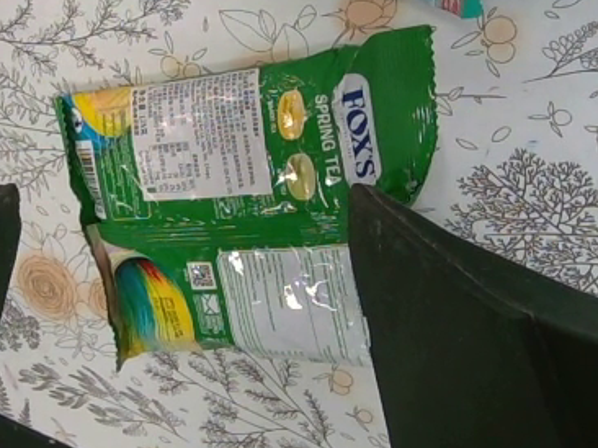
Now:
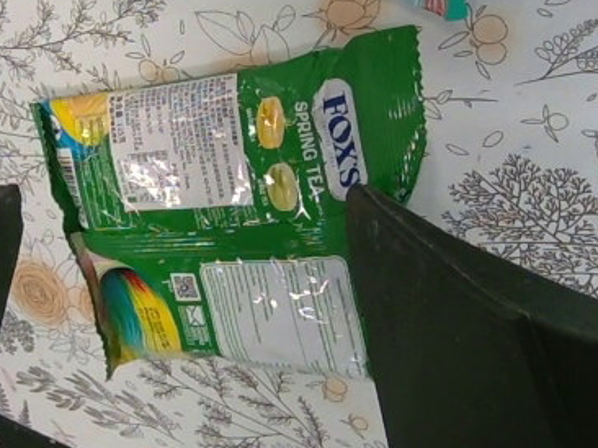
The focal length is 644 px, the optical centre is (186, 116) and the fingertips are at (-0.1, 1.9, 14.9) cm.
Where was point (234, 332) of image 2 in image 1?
[248, 320]
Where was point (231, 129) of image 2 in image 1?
[252, 121]
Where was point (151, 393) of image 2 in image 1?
[156, 389]
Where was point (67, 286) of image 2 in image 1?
[77, 281]
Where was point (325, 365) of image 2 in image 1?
[337, 352]
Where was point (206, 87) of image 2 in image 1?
[229, 81]
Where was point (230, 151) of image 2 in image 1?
[250, 142]
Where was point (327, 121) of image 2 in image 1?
[345, 114]
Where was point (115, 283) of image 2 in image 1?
[130, 273]
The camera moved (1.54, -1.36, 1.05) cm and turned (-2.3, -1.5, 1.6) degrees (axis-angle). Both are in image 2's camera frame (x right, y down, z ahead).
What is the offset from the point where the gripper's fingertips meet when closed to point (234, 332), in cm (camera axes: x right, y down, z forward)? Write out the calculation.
In image 1: (248, 320)
Lens distortion: small
Without the rotation = (248, 320) rotated by (2.3, 1.5, -1.6) degrees = (270, 290)
Shift in y = 290 - 332 = -42 px
Pixels from centre = 290 - 116 = 174 px
Depth = (focal length · move down - pixels from centre · move ahead) / shift = (644 · (-1.36) - 174 · 1.05) / (-42) = (-875.84 - 182.7) / (-42) = -1058.54 / (-42) = 25.2 cm
Right of the camera = (x - centre x) · depth / focal length = (234 - 186) · 25.2 / 644 = 1.9 cm
Down from the camera = (y - centre y) · depth / focal length = (332 - 116) · 25.2 / 644 = 8.5 cm
From the fingertips = (right, down, depth) - fingertips = (1.9, 8.5, 25.2) - (-0.1, 1.9, 14.9) = (2.0, 6.6, 10.3) cm
Between the fingers? no
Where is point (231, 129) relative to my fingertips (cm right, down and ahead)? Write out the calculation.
In image 1: (252, 121)
Lens distortion: small
Without the rotation = (252, 121) rotated by (2.3, 1.5, -1.6) degrees = (269, 93)
Shift in x = 269 - 231 = 38 px
Pixels from centre = 269 - 186 = 83 px
Depth = (focal length · move right - pixels from centre · move ahead) / shift = (644 · 1.54 - 83 · 1.05) / 38 = (991.76 - 87.15) / 38 = 904.61 / 38 = 23.8 cm
Right of the camera = (x - centre x) · depth / focal length = (231 - 186) · 23.8 / 644 = 1.7 cm
Down from the camera = (y - centre y) · depth / focal length = (129 - 116) · 23.8 / 644 = 0.5 cm
From the fingertips = (right, down, depth) - fingertips = (1.7, 0.5, 23.8) - (-0.1, 1.9, 14.9) = (1.8, -1.4, 8.9) cm
Between the fingers? no
